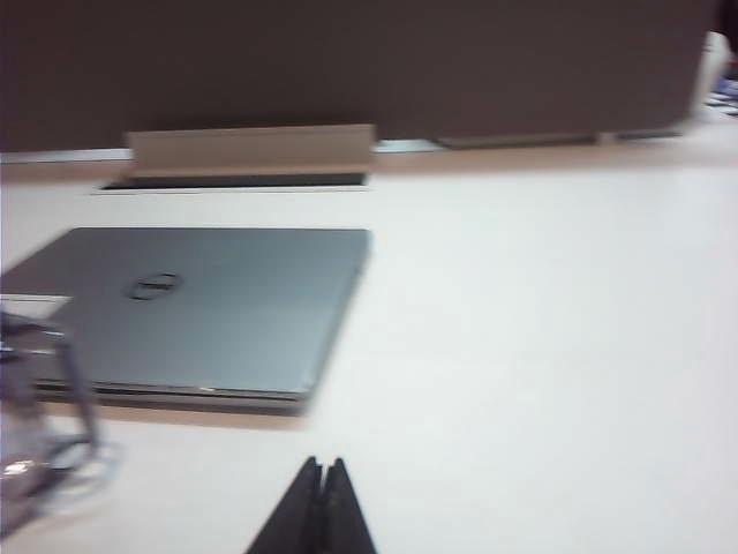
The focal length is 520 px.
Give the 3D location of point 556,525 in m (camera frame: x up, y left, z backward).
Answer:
(-0.117, -0.085, -0.247)

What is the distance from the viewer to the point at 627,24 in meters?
0.64

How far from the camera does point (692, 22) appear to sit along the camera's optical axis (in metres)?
0.63

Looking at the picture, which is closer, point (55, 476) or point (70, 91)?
point (55, 476)

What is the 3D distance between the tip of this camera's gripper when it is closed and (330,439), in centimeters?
21.5

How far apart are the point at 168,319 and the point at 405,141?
0.53 meters

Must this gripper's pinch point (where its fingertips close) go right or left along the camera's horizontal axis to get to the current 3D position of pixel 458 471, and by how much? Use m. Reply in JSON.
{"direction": "right", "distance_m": 0.052}

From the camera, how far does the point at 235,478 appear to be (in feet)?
0.93

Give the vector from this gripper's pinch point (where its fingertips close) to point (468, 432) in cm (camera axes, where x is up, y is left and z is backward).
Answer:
(-5.2, -6.2, -20.4)

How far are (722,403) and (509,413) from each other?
12.3 cm

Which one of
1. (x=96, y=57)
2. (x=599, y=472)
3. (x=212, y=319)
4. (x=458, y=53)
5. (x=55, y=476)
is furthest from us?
(x=96, y=57)

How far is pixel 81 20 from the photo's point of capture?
0.72 m

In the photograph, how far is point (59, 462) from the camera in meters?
0.30

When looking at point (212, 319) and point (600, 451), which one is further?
point (212, 319)

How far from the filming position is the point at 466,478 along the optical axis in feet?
0.90

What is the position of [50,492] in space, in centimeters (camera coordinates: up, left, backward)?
(-11.7, 17.6, -28.4)

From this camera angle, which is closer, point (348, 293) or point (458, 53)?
point (348, 293)

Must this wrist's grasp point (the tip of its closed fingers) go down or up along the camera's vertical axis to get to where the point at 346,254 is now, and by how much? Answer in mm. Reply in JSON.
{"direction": "up", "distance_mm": 55}

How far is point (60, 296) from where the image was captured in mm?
430

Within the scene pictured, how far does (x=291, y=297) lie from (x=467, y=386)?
153 millimetres

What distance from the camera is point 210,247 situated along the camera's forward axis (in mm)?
490

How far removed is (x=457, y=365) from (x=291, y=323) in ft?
0.39

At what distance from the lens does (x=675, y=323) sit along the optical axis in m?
0.37

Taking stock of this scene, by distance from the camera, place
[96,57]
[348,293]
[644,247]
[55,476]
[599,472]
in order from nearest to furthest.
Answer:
[599,472] < [55,476] < [348,293] < [644,247] < [96,57]

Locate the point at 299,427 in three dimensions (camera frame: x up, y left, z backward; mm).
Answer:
(-91, 46, -313)

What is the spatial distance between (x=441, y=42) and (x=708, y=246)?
40.5cm

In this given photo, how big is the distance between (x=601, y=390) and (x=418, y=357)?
0.382 ft
